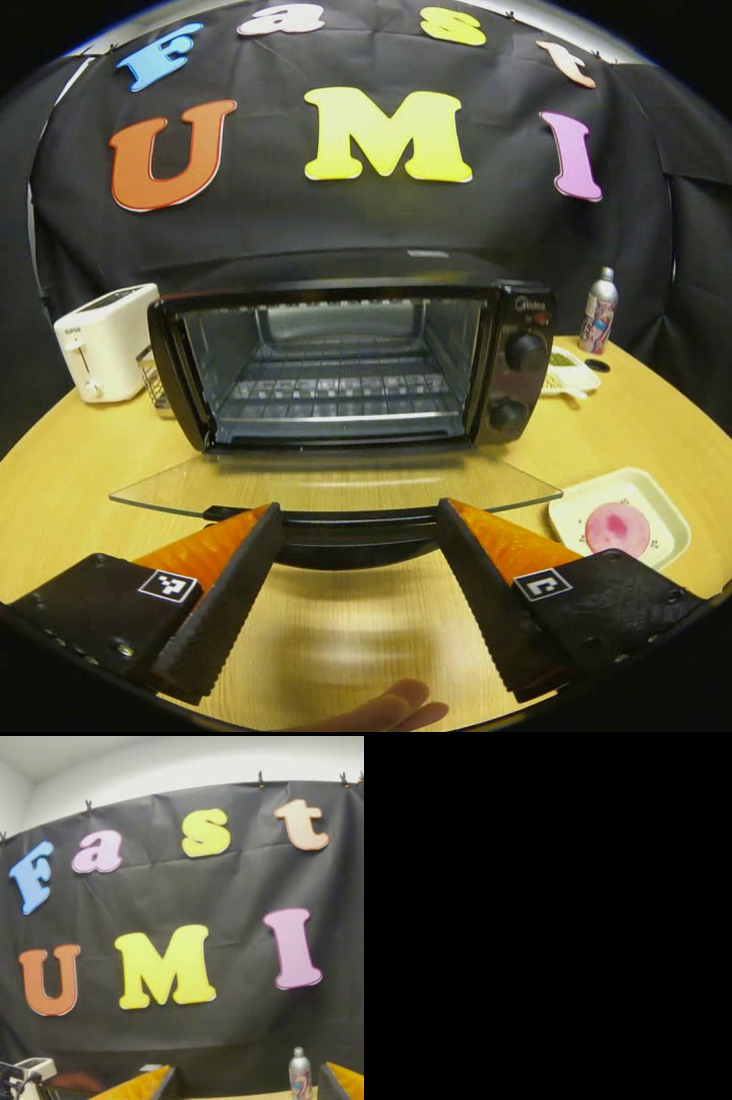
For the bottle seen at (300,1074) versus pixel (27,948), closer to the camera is the bottle seen at (300,1074).
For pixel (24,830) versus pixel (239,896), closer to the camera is pixel (239,896).
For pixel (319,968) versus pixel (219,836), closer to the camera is pixel (319,968).
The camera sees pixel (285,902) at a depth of 0.92 m.
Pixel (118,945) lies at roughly 1.02 m from the camera.
